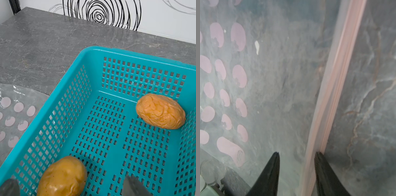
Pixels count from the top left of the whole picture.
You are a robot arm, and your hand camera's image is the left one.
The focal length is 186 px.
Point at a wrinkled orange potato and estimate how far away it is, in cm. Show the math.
Pixel: (161, 111)
Endpoints: (157, 126), (165, 96)
Span in the image = √((165 − 157)² + (126 − 96)²) = 31 px
Real span ≈ 5.8 cm
Depth = focal length × real span ÷ span in the image = 186 × 5.8 ÷ 31 = 34.8 cm
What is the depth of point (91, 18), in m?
0.710
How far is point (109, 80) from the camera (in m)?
0.438
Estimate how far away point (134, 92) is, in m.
0.420
